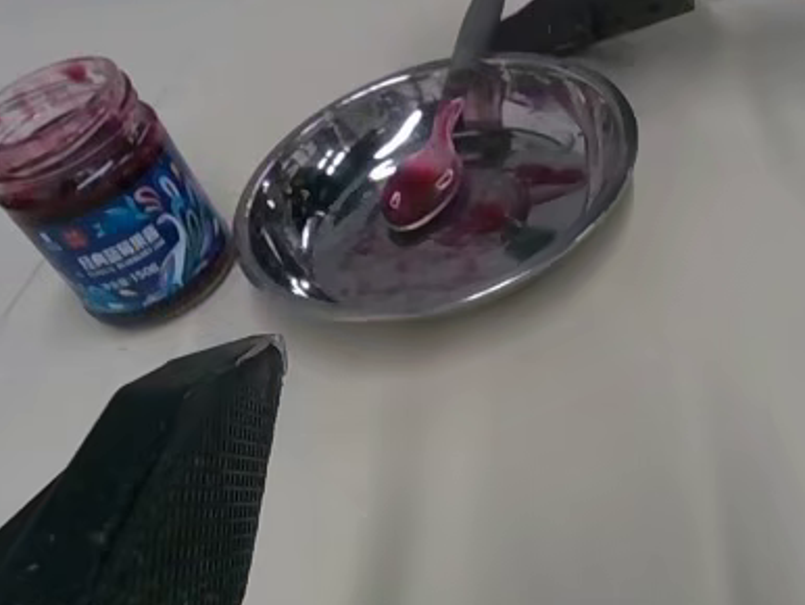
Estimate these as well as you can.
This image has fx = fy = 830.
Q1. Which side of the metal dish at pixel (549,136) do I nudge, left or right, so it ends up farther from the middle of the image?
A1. Left

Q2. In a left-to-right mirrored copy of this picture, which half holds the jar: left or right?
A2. Right

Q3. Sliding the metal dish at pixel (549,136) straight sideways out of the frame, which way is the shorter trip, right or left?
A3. Right

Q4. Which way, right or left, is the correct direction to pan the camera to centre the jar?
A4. Left

